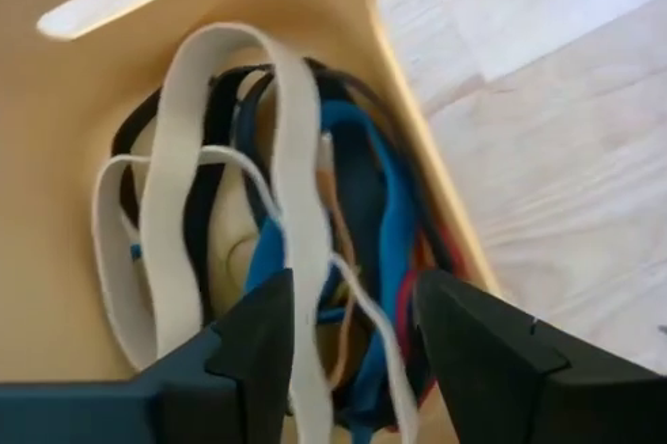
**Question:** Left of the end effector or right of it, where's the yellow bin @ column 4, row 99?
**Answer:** Left

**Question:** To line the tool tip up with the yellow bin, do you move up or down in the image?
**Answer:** Up

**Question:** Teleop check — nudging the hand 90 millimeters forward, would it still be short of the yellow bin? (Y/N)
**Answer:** N

